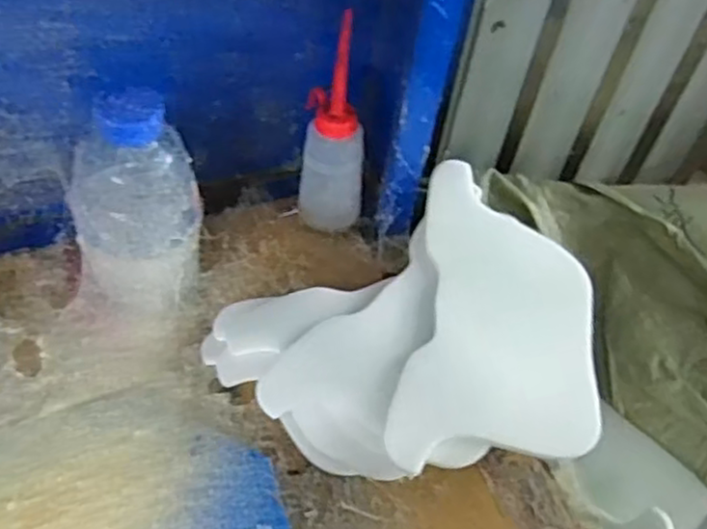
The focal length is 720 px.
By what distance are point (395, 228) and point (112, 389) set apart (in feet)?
0.870

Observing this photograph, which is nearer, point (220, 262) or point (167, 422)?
point (167, 422)

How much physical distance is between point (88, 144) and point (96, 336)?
0.151 m

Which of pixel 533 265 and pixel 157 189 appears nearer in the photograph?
pixel 157 189

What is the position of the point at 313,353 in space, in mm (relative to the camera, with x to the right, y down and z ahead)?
(-27, 59, 482)

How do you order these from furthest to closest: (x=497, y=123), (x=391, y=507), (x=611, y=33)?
(x=497, y=123), (x=611, y=33), (x=391, y=507)

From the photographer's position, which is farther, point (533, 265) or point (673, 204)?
point (673, 204)

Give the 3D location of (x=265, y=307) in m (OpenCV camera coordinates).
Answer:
(-0.066, 0.032, 0.529)

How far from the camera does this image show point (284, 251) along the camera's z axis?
59.1cm

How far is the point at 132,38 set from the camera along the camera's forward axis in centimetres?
50.5

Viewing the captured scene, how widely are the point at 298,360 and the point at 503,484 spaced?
6.37 inches

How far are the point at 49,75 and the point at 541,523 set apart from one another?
46.1cm

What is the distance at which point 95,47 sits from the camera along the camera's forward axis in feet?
1.641

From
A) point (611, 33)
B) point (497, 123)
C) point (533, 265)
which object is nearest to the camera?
point (533, 265)

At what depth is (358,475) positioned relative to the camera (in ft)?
1.567

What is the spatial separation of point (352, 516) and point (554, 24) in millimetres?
489

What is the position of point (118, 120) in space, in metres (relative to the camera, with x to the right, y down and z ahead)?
(-0.141, -0.086, 0.418)

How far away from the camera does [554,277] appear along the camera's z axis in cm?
55.7

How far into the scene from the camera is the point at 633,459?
2.462ft

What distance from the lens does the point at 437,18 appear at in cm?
45.9

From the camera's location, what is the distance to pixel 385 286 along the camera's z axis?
21.18 inches

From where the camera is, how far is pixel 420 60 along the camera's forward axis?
0.484 metres
